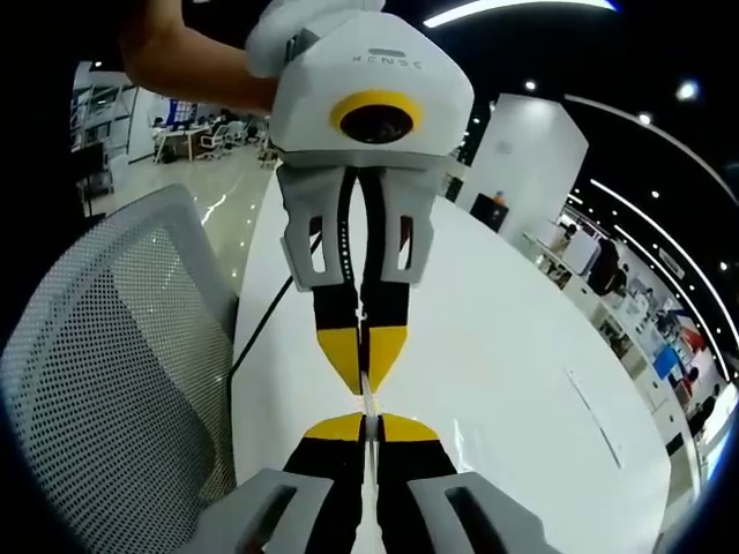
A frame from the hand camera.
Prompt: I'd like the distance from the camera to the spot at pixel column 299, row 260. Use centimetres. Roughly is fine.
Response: Roughly 13 centimeters from the viewpoint.

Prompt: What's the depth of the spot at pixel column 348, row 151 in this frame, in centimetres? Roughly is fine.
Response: The spot at pixel column 348, row 151 sits about 9 centimeters away.

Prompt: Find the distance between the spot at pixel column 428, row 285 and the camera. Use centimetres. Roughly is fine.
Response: 47 centimeters or so.

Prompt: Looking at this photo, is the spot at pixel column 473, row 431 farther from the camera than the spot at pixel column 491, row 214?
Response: No

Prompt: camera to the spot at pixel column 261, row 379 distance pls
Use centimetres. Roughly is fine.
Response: Depth: 21 centimeters.

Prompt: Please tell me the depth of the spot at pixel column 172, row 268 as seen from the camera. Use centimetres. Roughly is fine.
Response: 19 centimeters, roughly.

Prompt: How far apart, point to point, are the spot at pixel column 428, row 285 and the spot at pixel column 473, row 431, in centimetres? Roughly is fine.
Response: Around 29 centimeters.

